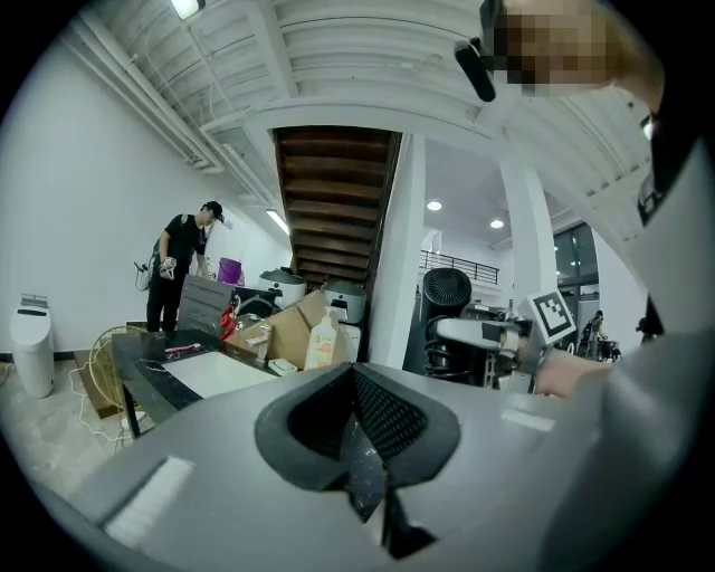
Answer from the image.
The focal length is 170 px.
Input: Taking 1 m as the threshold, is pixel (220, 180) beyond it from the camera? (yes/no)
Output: Yes
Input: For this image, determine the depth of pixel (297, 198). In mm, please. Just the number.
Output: 2020
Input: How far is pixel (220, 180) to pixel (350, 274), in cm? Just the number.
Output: 271.6
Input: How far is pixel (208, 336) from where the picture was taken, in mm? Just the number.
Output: 726
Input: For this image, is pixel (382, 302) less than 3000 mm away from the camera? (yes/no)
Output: Yes
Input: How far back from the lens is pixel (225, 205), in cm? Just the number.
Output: 230.6
